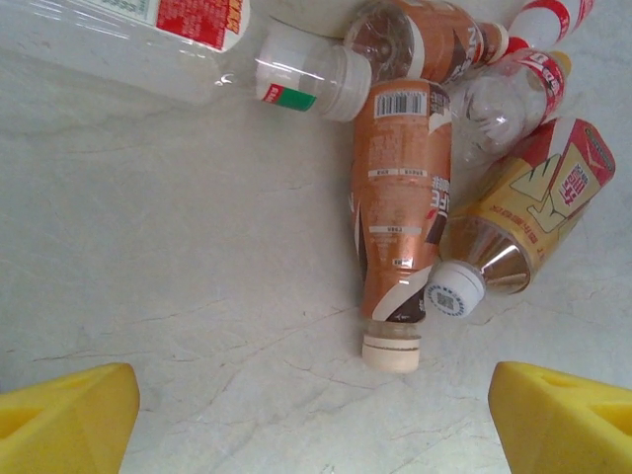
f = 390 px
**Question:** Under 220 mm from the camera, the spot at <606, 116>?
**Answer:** No

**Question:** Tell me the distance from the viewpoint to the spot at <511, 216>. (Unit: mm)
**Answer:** 231 mm

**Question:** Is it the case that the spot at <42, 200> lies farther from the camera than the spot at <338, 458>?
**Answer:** No

